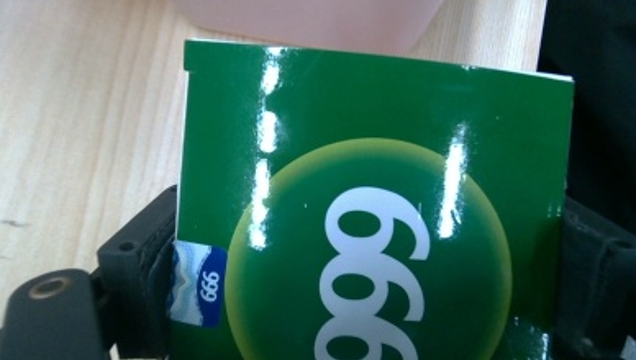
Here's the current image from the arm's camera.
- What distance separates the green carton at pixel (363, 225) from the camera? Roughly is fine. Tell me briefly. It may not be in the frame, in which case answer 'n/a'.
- 0.07 m from the camera.
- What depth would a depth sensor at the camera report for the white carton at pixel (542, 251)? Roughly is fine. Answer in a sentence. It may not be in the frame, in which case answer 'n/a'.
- n/a
